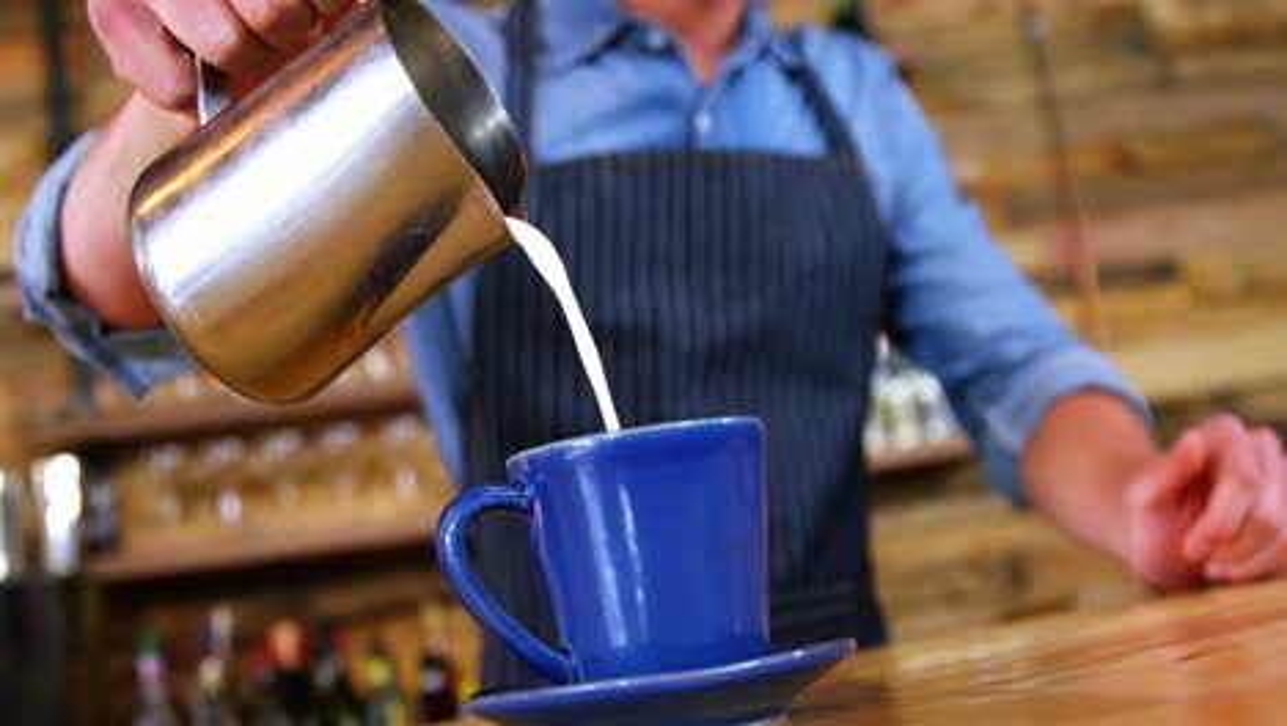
In this image, the depth of the blue cup handle at 479,592 is roughly thirty-five inches.
The distance separating the blue cup handle at 479,592 and the spot at pixel 196,320 is roughly six inches.
The blue coffee cup sits thirty-four inches from the camera.
